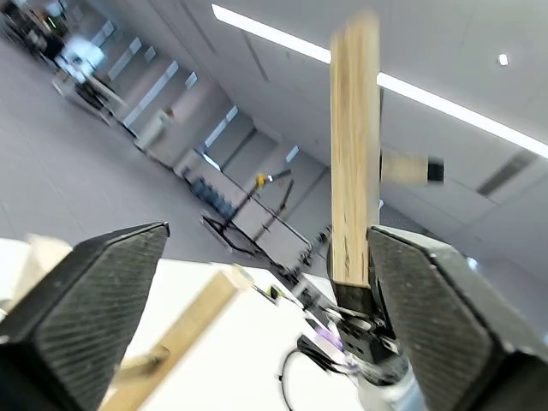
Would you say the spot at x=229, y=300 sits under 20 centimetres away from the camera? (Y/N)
N
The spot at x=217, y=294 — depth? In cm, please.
26.3 centimetres
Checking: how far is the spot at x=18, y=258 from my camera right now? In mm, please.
418 millimetres
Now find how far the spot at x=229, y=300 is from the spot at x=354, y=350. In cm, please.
14.0 centimetres
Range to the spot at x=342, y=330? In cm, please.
26.9 centimetres
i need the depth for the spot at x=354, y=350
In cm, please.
26.9 centimetres
